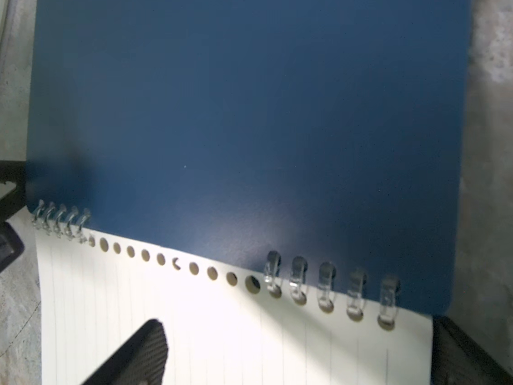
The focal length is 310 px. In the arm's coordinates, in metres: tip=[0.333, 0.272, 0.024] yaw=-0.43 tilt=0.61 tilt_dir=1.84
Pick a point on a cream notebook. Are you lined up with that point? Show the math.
Cream notebook: pixel (277, 367)
Spot straight below the gripper: (305, 315)
Offset right in the image ≈ -0.012 m
Offset up in the image ≈ -0.022 m
Image right, in the arm's axes = (cos(yaw), sin(yaw)) = (cos(-0.43), sin(-0.43)) = (0.909, -0.417)
Image up, in the arm's axes = (-sin(yaw), cos(yaw)) = (0.417, 0.909)
Move = offset right · image right + offset up · image up = -0.012 · (0.909, -0.417) + (-0.022) · (0.417, 0.909) = (-0.020, -0.015) m
New position = tip + move = (0.333, 0.272) + (-0.020, -0.015) = (0.313, 0.257) m
Distance to move = √((-0.020)² + (-0.015)²) = 0.025 m
Lined up (within 0.02 m)? 0.025 ≥ 0.02, so no
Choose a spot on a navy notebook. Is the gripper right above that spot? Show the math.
Navy notebook: pixel (252, 28)
Spot straight below the gripper: (305, 315)
Offset right in the image ≈ -0.019 m
Offset up in the image ≈ 0.096 m
Image right, in the arm's axes = (cos(yaw), sin(yaw)) = (cos(-0.43), sin(-0.43)) = (0.909, -0.417)
Image up, in the arm's axes = (-sin(yaw), cos(yaw)) = (0.417, 0.909)
Move = offset right · image right + offset up · image up = -0.019 · (0.909, -0.417) + 0.096 · (0.417, 0.909) = (0.023, 0.095) m
New position = tip + move = (0.333, 0.272) + (0.023, 0.095) = (0.356, 0.367) m
Distance to move = √(0.023² + 0.095²) = 0.098 m
Lined up (within 0.02 m)? 0.098 ≥ 0.02, so no
